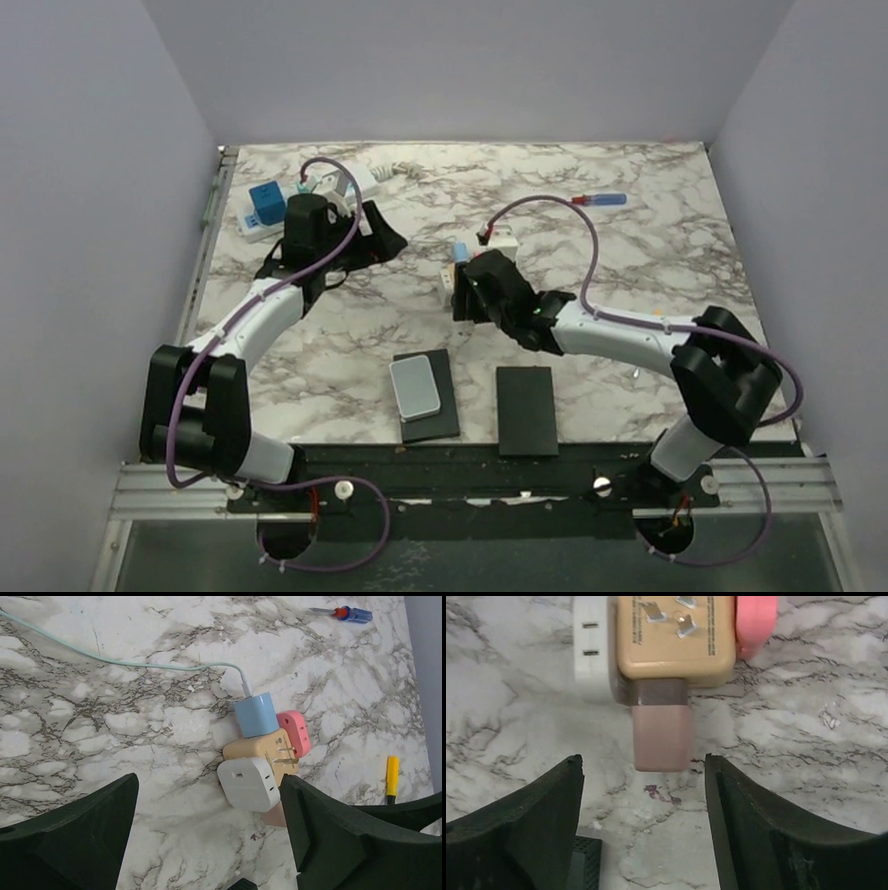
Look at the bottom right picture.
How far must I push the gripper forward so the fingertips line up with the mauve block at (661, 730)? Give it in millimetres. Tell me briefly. Close to 21mm.
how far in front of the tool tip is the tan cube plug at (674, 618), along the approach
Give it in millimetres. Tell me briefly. It's 62mm.
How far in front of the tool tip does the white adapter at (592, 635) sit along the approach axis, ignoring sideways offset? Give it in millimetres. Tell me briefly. I'd say 52mm.
